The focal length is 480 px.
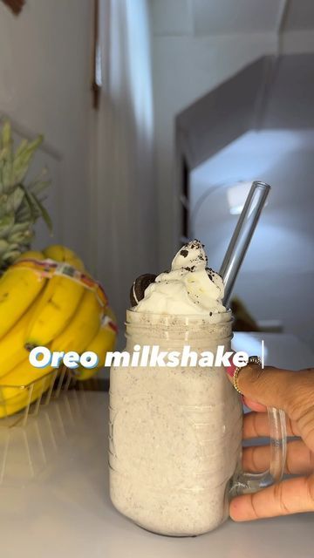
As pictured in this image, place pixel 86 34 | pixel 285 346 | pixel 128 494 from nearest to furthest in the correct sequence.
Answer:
pixel 128 494, pixel 285 346, pixel 86 34

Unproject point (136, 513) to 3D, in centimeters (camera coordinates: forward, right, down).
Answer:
(35, -1, 17)

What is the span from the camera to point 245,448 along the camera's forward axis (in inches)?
16.9

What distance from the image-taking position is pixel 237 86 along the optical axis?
2859 mm

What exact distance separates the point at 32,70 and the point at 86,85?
414 mm

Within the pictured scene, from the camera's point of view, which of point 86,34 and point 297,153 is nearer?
point 86,34

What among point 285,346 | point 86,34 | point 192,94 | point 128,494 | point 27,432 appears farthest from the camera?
point 192,94

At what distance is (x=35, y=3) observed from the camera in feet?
3.44

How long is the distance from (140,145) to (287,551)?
1.84m

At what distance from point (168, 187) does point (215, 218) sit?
184cm

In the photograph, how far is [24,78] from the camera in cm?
98

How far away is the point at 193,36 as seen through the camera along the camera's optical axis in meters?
2.51

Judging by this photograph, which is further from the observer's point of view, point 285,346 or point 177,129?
point 177,129

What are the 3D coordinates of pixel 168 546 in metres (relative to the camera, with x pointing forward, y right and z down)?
(0.34, 0.01, 0.19)

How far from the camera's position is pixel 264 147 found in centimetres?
444

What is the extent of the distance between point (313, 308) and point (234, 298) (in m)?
1.13

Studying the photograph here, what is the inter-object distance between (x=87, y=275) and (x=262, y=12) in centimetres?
216

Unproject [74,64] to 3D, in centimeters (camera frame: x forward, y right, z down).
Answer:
(131, -22, -58)

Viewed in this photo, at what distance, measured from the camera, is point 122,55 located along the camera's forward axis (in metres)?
1.67

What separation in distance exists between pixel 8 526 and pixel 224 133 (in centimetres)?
389

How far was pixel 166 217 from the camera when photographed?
2.72 metres

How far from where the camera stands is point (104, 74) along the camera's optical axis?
1.54 m

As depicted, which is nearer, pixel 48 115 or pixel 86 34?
pixel 48 115
